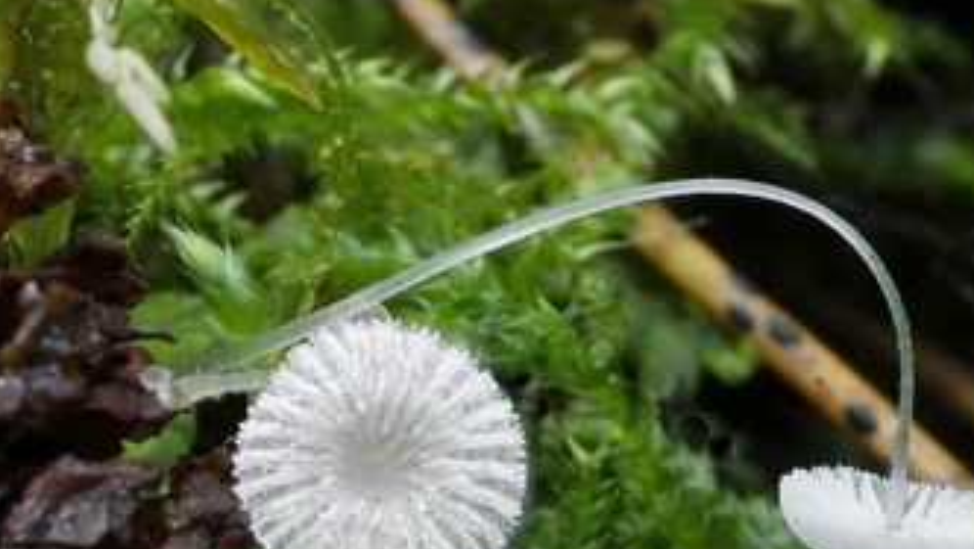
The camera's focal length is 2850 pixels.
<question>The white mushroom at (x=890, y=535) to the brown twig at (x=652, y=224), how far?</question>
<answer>1.8 centimetres.</answer>
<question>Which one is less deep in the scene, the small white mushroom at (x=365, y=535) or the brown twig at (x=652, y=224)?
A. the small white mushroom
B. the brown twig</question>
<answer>A</answer>
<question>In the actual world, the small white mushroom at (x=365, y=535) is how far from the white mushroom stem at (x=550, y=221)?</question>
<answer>0.9 centimetres.</answer>
